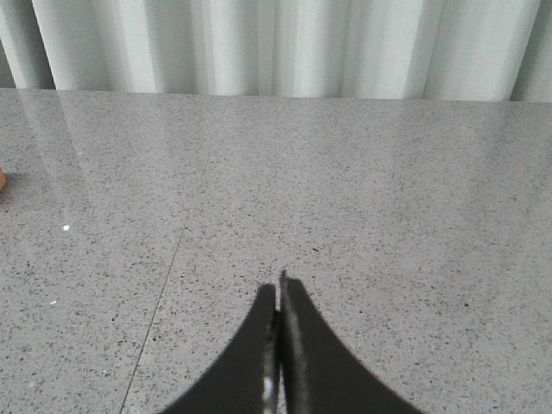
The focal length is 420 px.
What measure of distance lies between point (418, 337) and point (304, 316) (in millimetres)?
245

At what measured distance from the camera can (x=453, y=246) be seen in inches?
15.16

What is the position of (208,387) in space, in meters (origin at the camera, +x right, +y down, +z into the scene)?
(-0.010, 0.030, 0.068)

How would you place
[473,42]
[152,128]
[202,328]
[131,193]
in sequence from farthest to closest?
[473,42] → [152,128] → [131,193] → [202,328]

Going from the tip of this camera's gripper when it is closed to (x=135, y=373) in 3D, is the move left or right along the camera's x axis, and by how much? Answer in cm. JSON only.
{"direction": "left", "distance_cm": 9.2}

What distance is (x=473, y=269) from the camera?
0.361 metres

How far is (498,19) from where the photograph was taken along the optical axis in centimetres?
60.7

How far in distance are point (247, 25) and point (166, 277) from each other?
1.367ft

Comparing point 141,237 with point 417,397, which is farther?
point 141,237

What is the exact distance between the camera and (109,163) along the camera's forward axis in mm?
494

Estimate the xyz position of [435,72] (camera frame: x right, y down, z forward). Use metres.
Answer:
(0.256, -0.197, 0.676)

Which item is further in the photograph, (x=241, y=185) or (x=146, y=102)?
(x=146, y=102)

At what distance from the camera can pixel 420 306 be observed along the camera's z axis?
327 millimetres

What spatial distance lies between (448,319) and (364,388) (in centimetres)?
28.3

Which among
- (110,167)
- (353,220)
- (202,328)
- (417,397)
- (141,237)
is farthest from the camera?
(110,167)

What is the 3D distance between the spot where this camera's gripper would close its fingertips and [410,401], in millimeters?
196

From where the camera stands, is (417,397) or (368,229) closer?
(417,397)

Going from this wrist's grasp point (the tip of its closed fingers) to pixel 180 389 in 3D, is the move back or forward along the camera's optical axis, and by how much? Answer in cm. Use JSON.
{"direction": "forward", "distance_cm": 15.4}

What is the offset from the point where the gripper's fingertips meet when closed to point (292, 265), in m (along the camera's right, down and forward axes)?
(0.014, 0.026, 0.244)

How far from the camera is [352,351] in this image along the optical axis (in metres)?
0.294

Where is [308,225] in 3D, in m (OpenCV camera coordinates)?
(0.034, 0.027, 0.405)

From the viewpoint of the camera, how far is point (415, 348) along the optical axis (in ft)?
0.974

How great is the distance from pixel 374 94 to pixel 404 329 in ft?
1.505

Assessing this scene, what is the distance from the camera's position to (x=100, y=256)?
14.43 inches

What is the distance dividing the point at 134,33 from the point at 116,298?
1.459 ft

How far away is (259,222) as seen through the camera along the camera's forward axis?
40.7cm

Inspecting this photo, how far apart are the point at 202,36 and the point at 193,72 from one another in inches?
2.64
